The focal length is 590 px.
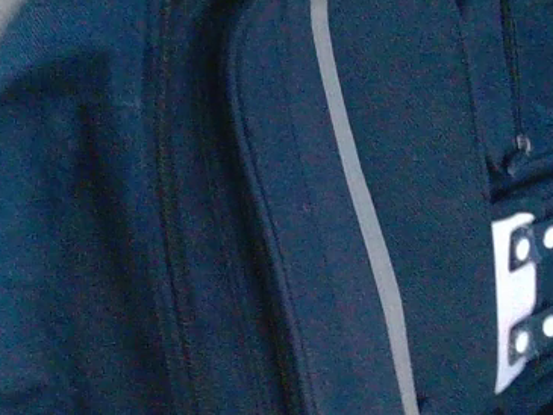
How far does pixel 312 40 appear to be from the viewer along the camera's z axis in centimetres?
23.2

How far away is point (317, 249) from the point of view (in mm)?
226

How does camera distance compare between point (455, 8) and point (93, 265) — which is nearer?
point (93, 265)

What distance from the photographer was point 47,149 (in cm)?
16.6

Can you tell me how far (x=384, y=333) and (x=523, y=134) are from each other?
17.2 centimetres

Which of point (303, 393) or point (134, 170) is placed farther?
point (303, 393)

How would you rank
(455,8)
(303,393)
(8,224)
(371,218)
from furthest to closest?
(455,8), (371,218), (303,393), (8,224)

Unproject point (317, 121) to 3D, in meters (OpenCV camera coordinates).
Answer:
(0.016, -0.033, 0.231)

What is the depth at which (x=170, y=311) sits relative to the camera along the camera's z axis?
0.575 feet

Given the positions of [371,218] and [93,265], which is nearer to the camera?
[93,265]

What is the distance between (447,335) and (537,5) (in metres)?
0.209

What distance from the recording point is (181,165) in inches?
7.45

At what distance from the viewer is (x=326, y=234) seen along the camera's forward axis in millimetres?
230

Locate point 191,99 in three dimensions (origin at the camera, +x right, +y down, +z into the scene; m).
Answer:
(-0.028, -0.036, 0.197)

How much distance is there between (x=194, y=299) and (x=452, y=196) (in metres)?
0.158

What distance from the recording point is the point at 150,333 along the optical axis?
174mm

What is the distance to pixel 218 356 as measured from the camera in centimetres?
19.4

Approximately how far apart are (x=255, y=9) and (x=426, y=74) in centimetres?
10.6

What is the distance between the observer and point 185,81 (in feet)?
0.636

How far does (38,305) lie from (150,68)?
0.075m

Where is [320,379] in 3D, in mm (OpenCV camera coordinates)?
(17, 65, 222)

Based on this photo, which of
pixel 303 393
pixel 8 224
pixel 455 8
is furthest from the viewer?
pixel 455 8

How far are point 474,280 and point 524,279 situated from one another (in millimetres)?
73
